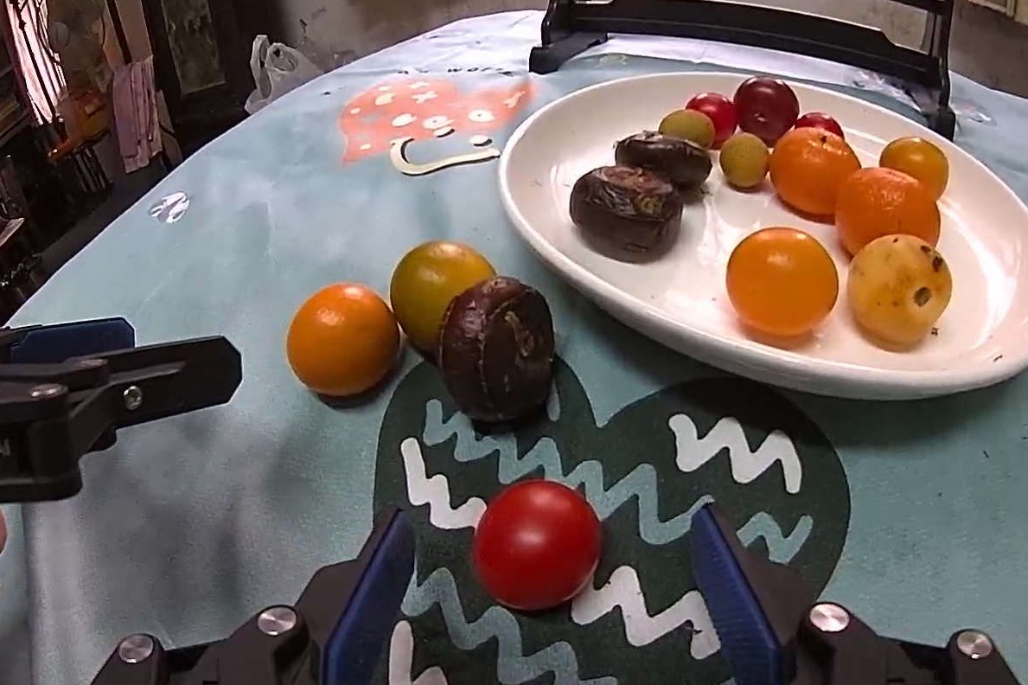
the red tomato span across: 1.1 inches.
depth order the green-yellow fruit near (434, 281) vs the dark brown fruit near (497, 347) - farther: The green-yellow fruit.
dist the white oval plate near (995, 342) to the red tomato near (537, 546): 6.9 inches.
